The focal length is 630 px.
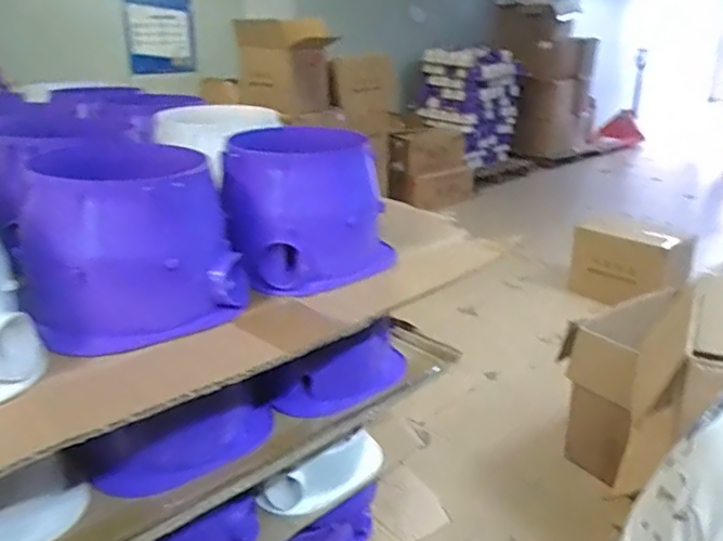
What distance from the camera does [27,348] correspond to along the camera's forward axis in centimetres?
34.4

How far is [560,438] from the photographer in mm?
2299

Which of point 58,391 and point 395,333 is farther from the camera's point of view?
point 395,333

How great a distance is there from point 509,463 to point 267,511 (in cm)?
197.4

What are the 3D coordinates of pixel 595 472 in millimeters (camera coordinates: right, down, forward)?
(804, 692, 2153)

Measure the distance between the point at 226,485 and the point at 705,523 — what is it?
0.663 meters

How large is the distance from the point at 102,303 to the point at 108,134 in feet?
0.526

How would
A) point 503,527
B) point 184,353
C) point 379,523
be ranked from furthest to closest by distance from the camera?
1. point 503,527
2. point 379,523
3. point 184,353

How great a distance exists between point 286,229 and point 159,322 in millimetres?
107

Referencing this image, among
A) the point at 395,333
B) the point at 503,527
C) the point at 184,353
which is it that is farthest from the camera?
the point at 503,527

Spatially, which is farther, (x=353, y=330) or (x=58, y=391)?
(x=353, y=330)

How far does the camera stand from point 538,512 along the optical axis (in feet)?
7.042

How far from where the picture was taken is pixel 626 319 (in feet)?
7.383

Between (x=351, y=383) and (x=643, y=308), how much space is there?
198.3 centimetres

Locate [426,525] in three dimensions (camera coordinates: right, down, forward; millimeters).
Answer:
(71, 275, 678)

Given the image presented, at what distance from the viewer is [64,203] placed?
14.22 inches

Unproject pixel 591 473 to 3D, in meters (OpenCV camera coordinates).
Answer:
(0.800, 0.706, 2.182)

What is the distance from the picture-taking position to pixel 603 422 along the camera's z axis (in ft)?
7.167

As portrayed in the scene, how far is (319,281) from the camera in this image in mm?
462

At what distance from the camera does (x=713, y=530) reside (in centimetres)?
77.9

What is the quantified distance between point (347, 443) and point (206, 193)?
27.7cm

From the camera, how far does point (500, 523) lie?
2.165 meters
